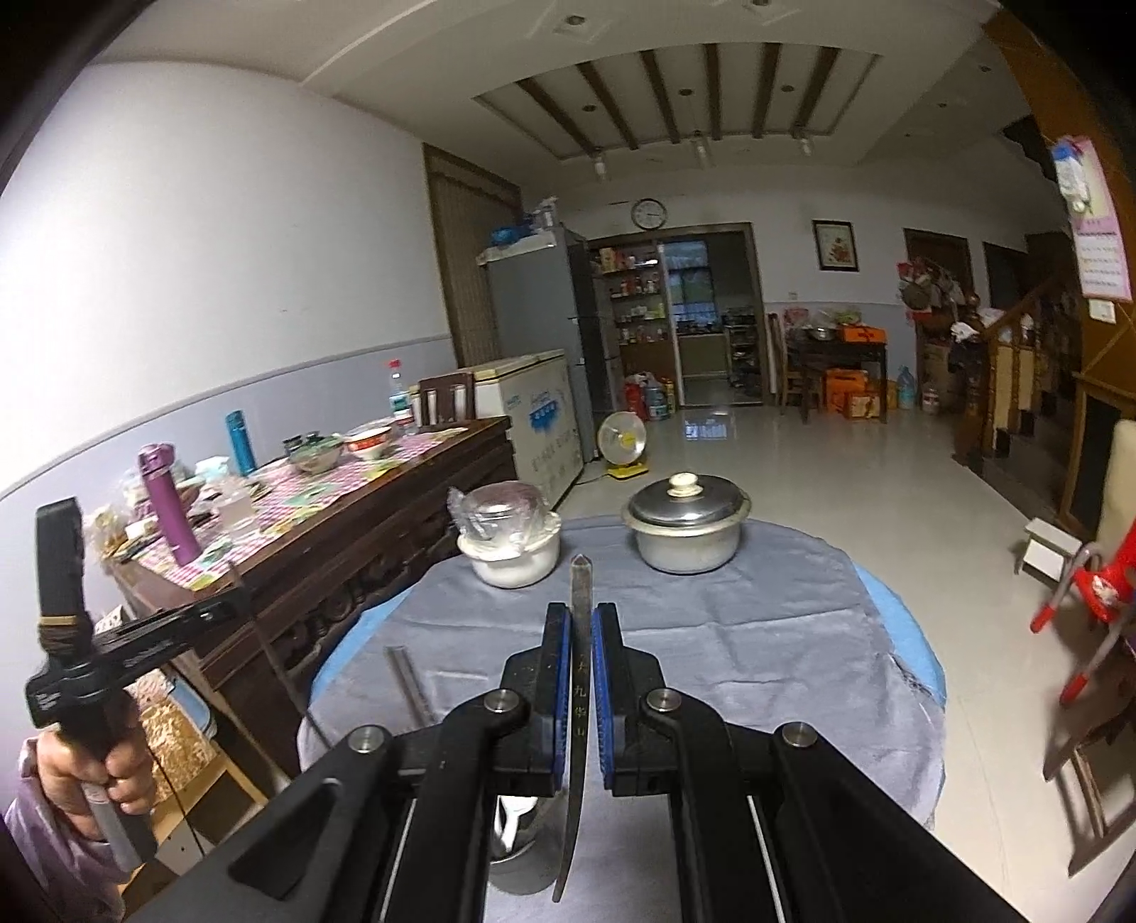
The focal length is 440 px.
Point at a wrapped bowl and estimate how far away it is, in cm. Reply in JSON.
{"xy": [508, 540], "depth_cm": 69.3}
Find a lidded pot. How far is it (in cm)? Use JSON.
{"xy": [686, 526], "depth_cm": 64.9}
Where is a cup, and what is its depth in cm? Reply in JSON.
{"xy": [515, 845], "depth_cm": 23.8}
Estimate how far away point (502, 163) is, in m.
2.951
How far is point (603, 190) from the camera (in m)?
3.933
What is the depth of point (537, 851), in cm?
23.9
